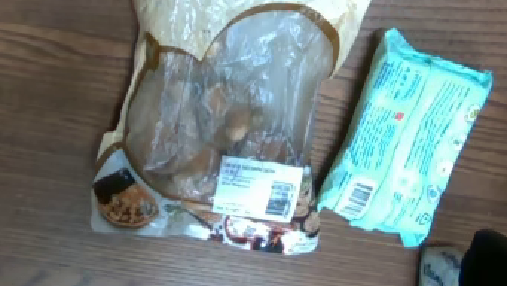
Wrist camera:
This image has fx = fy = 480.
Question: Quick check: width of the teal packet at (425, 93), in cm? Spell it out.
Answer: seven centimetres

Question: Need depth of the teal packet at (425, 93) from the camera. (Unit: cm) Spell it out.
Answer: twenty-nine centimetres

Question: Actual length of the teal packet at (425, 93), please. (Unit: cm) Spell it out.
Answer: twelve centimetres

